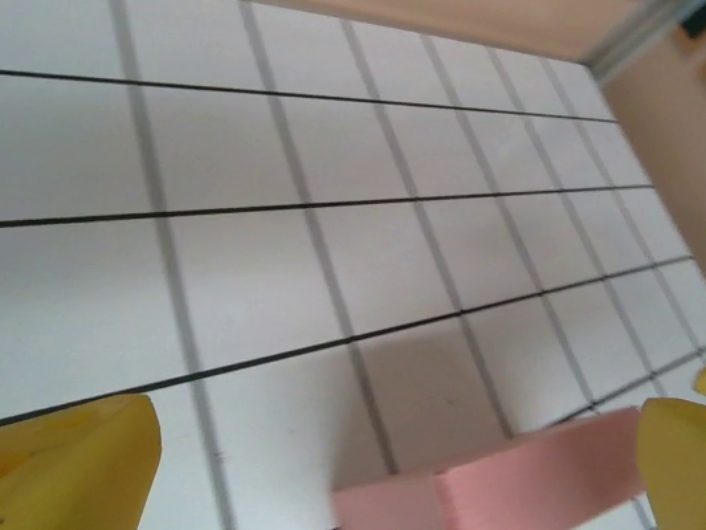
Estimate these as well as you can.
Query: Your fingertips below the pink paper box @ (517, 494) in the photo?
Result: No.
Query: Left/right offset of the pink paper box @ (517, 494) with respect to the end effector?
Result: 5.4 centimetres to the right, more or less.
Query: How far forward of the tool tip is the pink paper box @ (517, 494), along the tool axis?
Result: Approx. 8.5 centimetres.
